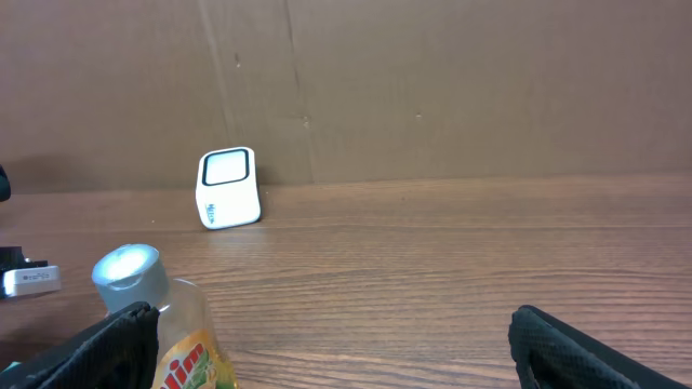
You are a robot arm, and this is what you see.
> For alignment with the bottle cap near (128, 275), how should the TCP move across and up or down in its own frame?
The sideways and vertical offset from the gripper's axis to the bottle cap near (128, 275) is 11.2 centimeters left and 4.3 centimeters down.
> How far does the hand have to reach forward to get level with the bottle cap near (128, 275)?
Approximately 7.4 centimeters.
